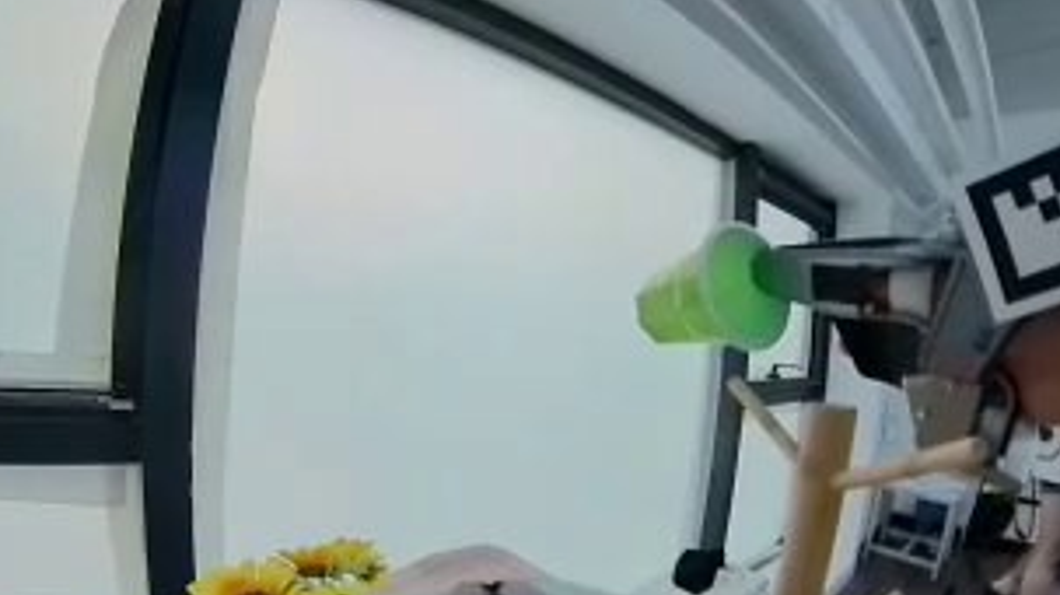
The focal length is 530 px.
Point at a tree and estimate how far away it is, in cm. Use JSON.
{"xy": [813, 509], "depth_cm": 18.6}
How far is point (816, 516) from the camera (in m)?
0.185
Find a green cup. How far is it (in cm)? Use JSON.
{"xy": [715, 292], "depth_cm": 27.1}
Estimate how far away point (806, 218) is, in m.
1.993
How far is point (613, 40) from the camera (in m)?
1.143
